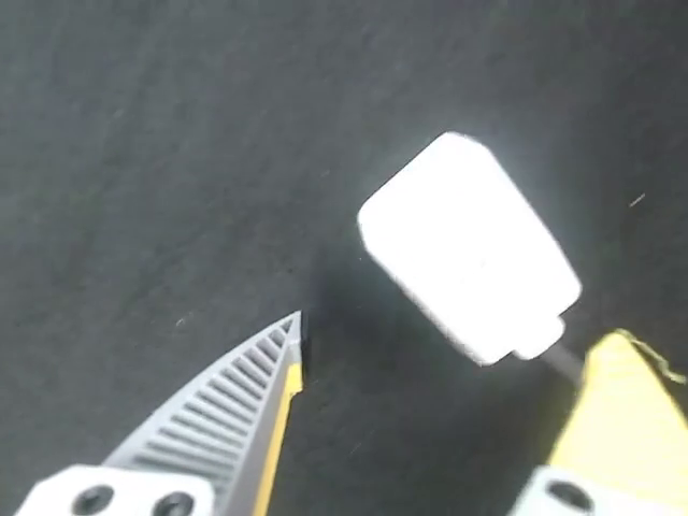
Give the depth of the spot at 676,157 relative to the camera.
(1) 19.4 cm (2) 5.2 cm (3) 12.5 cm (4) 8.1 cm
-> (3)
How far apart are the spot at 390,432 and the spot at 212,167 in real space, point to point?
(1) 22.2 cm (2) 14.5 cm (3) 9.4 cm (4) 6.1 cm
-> (3)
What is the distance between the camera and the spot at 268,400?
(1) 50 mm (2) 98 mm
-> (2)
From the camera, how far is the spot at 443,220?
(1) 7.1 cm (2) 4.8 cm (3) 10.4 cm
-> (3)
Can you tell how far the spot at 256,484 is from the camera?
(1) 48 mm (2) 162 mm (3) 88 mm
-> (3)
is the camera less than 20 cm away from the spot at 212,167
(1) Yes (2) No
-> (1)
